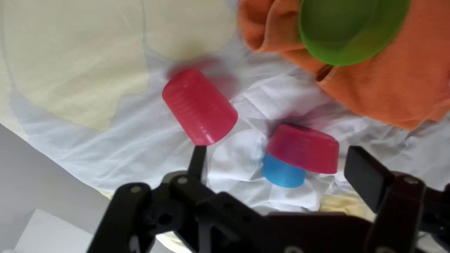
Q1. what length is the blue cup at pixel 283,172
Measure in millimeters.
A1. About 70 mm.

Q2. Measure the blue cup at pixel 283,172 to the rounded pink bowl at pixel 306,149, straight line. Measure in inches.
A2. About 2 in.

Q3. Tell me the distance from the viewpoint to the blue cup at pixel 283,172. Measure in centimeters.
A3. About 40 cm.

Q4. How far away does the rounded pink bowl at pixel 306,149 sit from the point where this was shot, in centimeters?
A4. About 37 cm.

